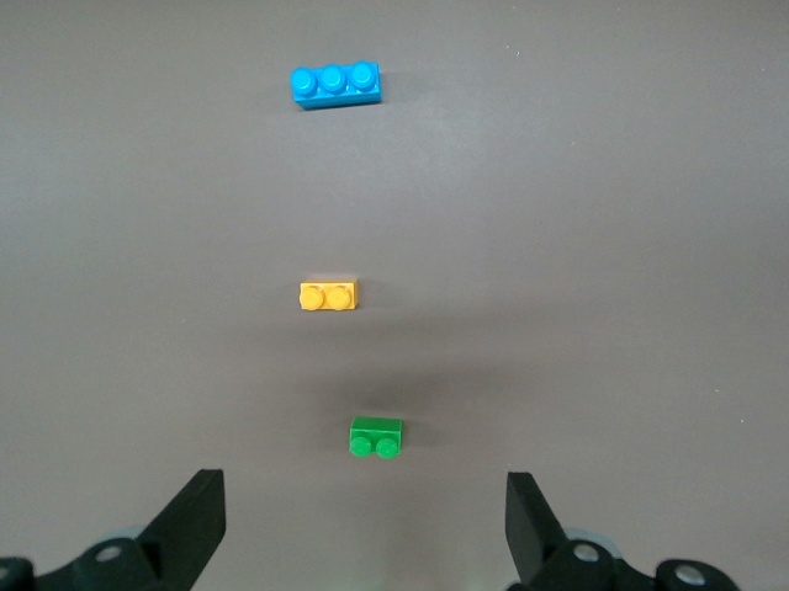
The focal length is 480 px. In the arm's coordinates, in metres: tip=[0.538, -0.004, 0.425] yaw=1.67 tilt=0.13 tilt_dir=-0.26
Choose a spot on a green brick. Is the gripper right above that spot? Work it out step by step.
Green brick: at (379, 436)
Going straight down, the gripper lands at: (405, 277)
Gap right in the picture ~ -0.035 m
Gap up in the picture ~ -0.189 m
Picture right, in the arm's axes = (cos(yaw), sin(yaw)) = (cos(1.67), sin(1.67)) = (-0.099, 0.995)
Picture up, in the arm's axes = (-sin(yaw), cos(yaw)) = (-0.995, -0.099)
Move = gap right * picture right + gap up * picture up = -0.035 * (-0.099, 0.995) + (-0.189) * (-0.995, -0.099) = (0.192, -0.016) m
New position = tip + move = (0.538, -0.004) + (0.192, -0.016) = (0.730, -0.020) m
Distance to move = sqrt(0.192**2 + (-0.016)**2) = 0.193 m
Lined up (within 0.02 m)? 0.193 >= 0.02, so no
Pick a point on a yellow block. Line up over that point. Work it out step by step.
Yellow block: at (318, 294)
Going straight down, the gripper lands at: (405, 277)
Gap right in the picture ~ -0.099 m
Gap up in the picture ~ -0.012 m
Picture right, in the arm's axes = (cos(yaw), sin(yaw)) = (cos(1.67), sin(1.67)) = (-0.099, 0.995)
Picture up, in the arm's axes = (-sin(yaw), cos(yaw)) = (-0.995, -0.099)
Move = gap right * picture right + gap up * picture up = -0.099 * (-0.099, 0.995) + (-0.012) * (-0.995, -0.099) = (0.022, -0.097) m
New position = tip + move = (0.538, -0.004) + (0.022, -0.097) = (0.560, -0.101) m
Distance to move = sqrt(0.022**2 + (-0.097)**2) = 0.099 m
Lined up before moving (within 0.02 m)? 0.099 >= 0.02, so no
